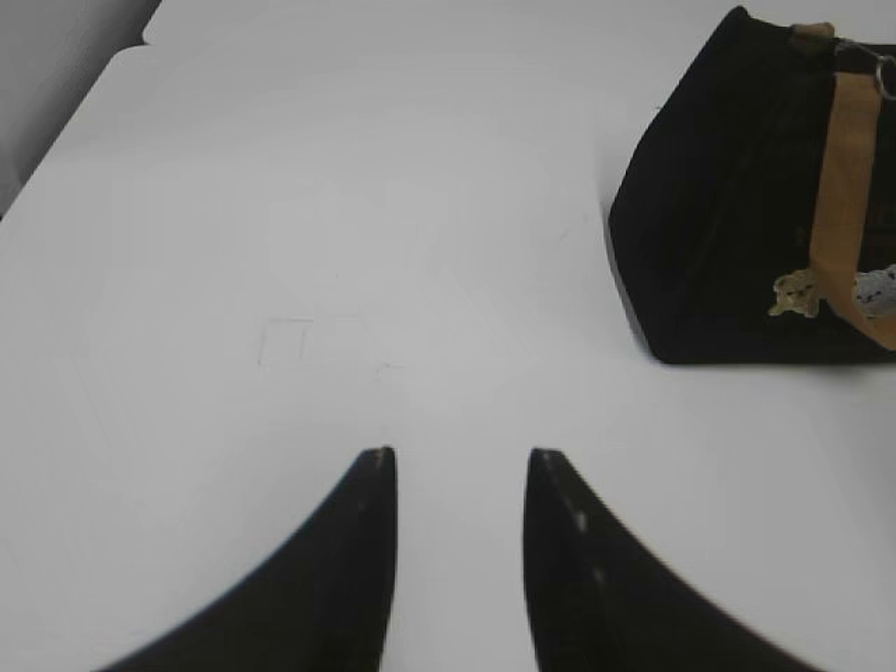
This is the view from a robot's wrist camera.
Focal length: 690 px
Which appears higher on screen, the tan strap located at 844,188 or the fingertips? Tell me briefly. In the frame, the tan strap located at 844,188 appears higher than the fingertips.
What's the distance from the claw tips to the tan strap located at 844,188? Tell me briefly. Roughly 33.5cm.
